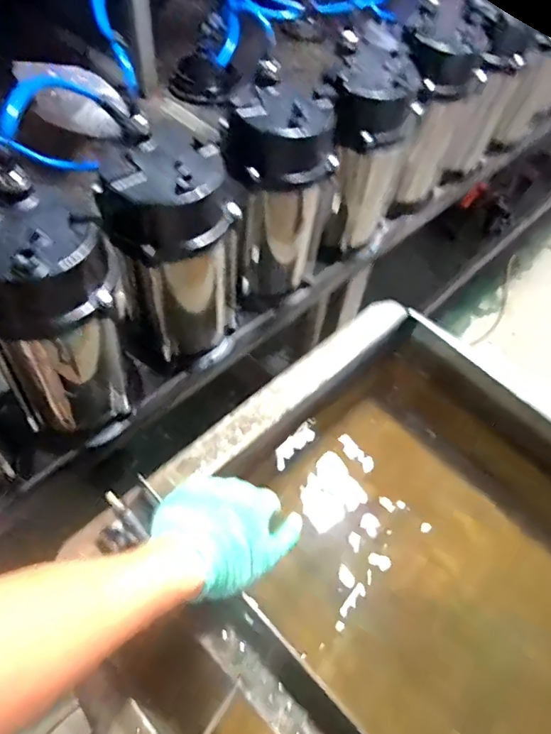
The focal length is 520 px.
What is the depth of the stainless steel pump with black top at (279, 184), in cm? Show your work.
Edge pixels: (268, 58), (279, 301)
Actual span ≈ 29.5 cm
Apparent span = √((279 - 268)² + (301 - 58)²) = 243 px
Depth = focal length × actual span / apparent span = 520 × 29.5 / 243 = 63.1 cm
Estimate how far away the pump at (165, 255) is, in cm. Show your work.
Edge pixels: (152, 123), (212, 349)
Actual span ≈ 25.2 cm
Apparent span = √((212 - 152)² + (349 - 123)²) = 234 px
Depth = focal length × actual span / apparent span = 520 × 25.2 / 234 = 56.0 cm
